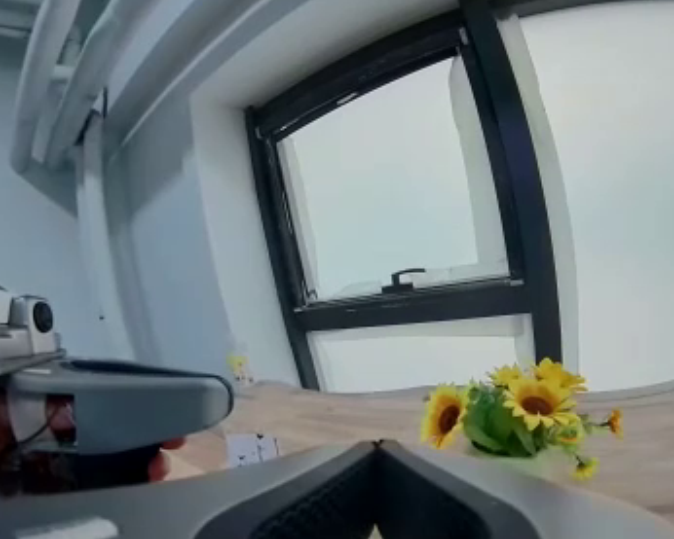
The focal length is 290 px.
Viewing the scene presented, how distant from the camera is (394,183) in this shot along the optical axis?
94.9 cm

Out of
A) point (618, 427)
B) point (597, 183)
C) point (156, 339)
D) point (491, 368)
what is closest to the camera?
point (618, 427)

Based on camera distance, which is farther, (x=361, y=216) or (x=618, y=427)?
(x=361, y=216)

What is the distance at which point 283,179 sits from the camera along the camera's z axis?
1153 mm

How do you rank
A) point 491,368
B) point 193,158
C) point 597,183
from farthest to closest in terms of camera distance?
point 193,158, point 491,368, point 597,183

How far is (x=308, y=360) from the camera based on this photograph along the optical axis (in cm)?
115.1

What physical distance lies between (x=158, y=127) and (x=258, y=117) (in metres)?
0.420

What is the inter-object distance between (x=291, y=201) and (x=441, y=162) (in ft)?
1.928

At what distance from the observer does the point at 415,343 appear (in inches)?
37.10

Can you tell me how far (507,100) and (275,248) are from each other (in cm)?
91.0

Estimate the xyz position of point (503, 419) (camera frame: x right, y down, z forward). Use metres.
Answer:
(0.178, 0.163, 0.263)

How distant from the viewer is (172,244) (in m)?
1.096

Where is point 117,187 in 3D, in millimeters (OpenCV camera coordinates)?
(-1111, -424, 1327)

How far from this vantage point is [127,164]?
133.2 cm

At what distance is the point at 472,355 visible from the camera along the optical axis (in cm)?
84.6

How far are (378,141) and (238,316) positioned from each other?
2.477 feet

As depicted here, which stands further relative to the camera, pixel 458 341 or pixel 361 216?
pixel 361 216

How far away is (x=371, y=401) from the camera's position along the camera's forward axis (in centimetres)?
64.7

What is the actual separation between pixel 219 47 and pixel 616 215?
4.299ft

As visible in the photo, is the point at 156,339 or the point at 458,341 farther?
the point at 156,339

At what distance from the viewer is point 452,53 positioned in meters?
0.730

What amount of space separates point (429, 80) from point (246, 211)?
77.0cm

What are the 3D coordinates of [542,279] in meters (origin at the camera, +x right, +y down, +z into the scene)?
(0.520, 0.017, 0.640)
